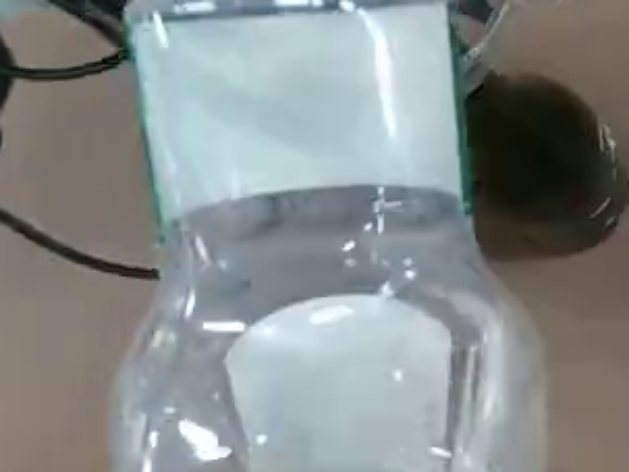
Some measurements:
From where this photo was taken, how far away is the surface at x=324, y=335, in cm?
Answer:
9.0 centimeters
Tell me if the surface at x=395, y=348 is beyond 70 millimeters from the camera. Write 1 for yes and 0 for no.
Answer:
1
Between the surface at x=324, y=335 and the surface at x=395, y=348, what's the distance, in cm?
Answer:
0.8 centimeters
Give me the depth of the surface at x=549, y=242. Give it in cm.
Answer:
51.6 centimeters
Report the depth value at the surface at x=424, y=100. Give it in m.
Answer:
0.093 meters
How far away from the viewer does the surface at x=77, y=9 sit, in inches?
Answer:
13.3 inches
